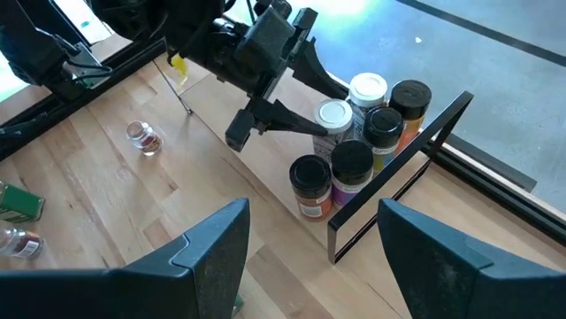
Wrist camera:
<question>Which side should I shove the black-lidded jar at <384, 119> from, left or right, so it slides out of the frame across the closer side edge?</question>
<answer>Left</answer>
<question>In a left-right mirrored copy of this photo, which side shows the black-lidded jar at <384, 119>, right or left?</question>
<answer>Left</answer>
